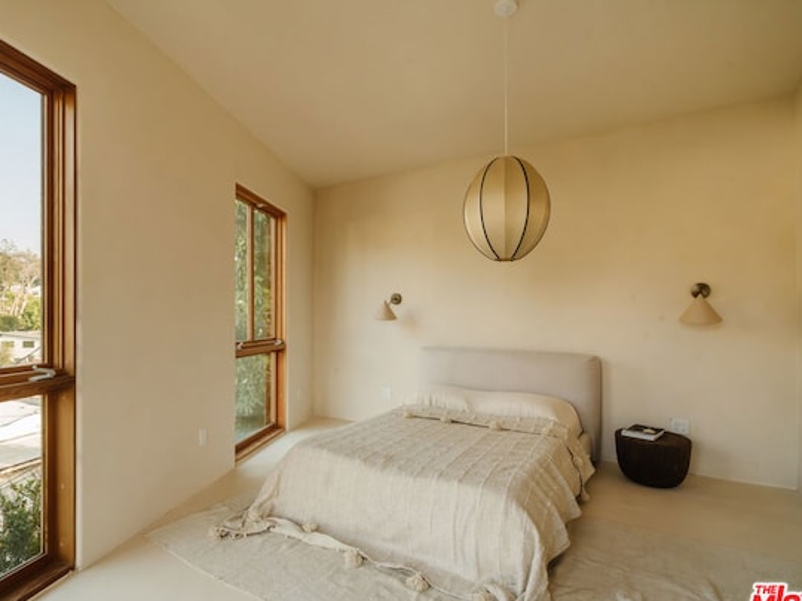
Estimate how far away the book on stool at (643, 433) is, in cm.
315.4
